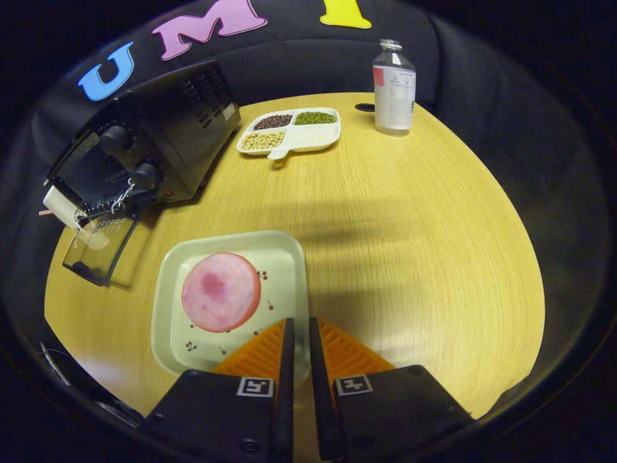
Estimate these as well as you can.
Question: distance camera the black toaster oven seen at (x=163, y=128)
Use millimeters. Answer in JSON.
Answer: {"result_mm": 159}

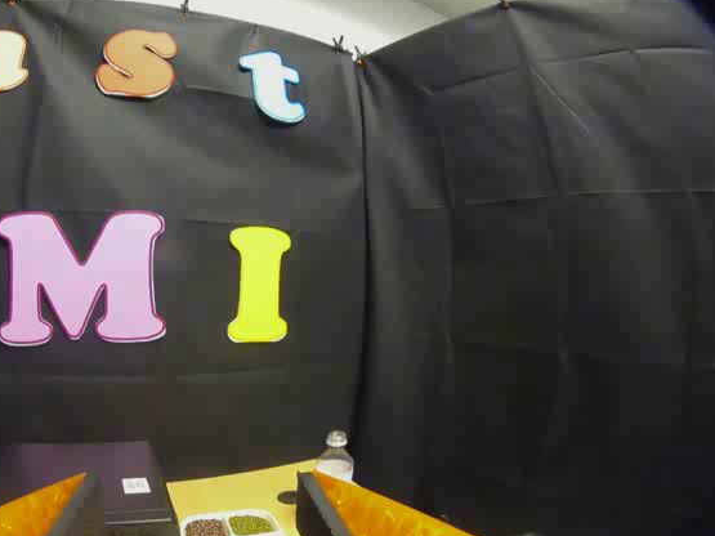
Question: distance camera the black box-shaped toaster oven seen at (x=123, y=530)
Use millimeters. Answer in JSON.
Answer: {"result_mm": 267}

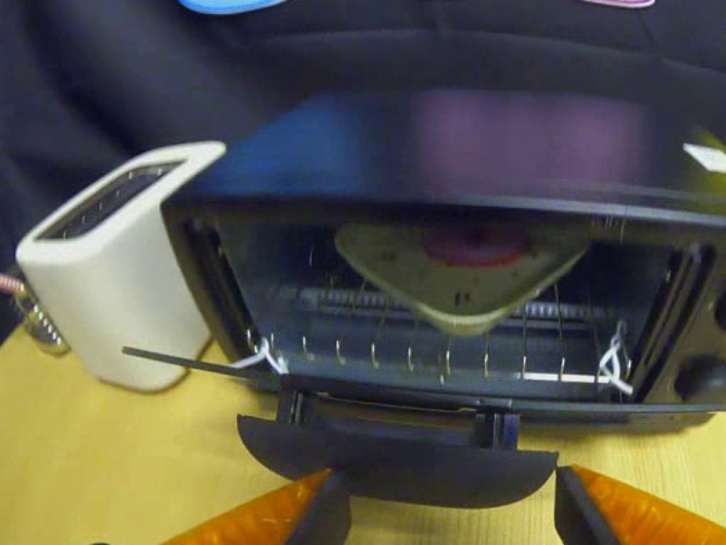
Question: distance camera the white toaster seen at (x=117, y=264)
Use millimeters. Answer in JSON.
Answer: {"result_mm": 293}

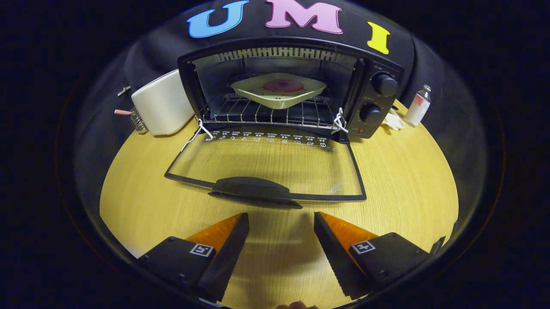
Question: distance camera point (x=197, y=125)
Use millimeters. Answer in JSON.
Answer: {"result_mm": 289}

